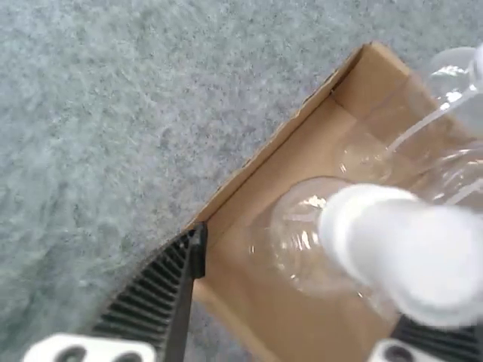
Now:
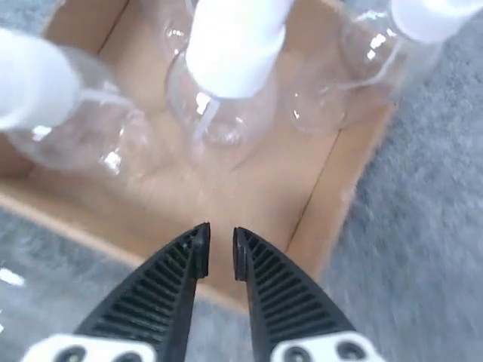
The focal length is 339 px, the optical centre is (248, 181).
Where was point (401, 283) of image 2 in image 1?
out of view
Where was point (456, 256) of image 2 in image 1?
out of view
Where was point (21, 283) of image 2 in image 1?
hidden
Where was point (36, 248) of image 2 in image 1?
hidden
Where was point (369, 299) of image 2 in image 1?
out of view
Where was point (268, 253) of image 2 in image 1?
on the gripper
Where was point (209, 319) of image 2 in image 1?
out of view
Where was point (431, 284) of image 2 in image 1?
out of view
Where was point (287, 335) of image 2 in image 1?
on the gripper
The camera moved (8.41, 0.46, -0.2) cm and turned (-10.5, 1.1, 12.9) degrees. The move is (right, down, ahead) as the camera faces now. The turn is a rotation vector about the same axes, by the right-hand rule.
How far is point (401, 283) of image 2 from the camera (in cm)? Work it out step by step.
Same point in image 1: out of view, so can't triangulate
Depth by eye ≈ 21.0 cm
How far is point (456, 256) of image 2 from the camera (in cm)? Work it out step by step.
Same point in image 1: out of view, so can't triangulate
Depth by eye ≈ 21.5 cm
